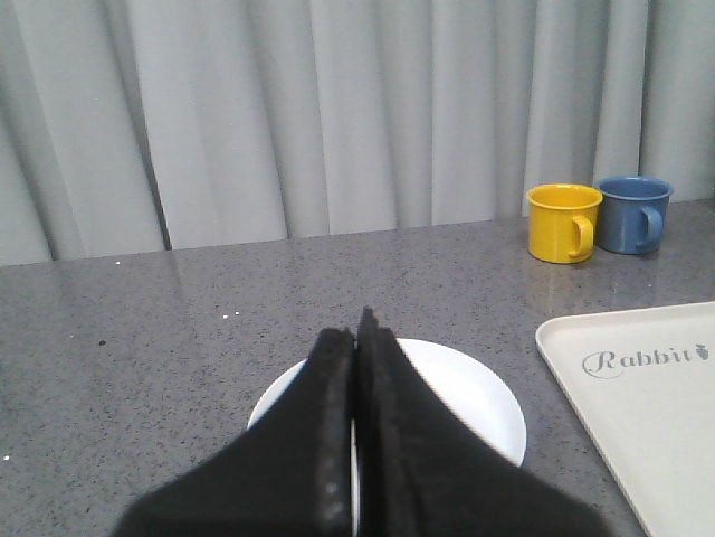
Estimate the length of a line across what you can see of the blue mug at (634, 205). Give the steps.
Physical size ≈ 9.1 cm
Edges: (633, 253), (635, 176)
Size in the image = √((635 - 633)² + (253 - 176)²) = 77 px
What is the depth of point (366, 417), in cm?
9.7
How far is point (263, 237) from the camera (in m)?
0.72
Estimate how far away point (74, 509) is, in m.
0.35
